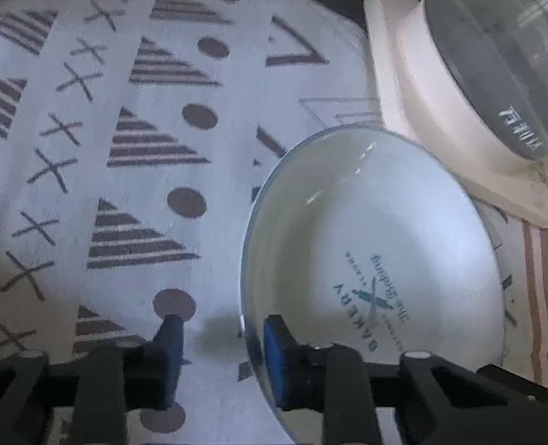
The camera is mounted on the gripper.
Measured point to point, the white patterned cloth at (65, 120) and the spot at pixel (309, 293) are 14.1 centimetres apart.
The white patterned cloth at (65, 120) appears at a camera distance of 18.0 centimetres.
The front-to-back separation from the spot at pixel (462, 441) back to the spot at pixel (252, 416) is 12.2 centimetres.
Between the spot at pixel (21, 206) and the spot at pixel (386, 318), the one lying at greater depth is the spot at pixel (386, 318).
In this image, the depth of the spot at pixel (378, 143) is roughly 23.2 centimetres.
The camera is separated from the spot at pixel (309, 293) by 21.3 centimetres.
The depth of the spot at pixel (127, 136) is 19.4 centimetres.
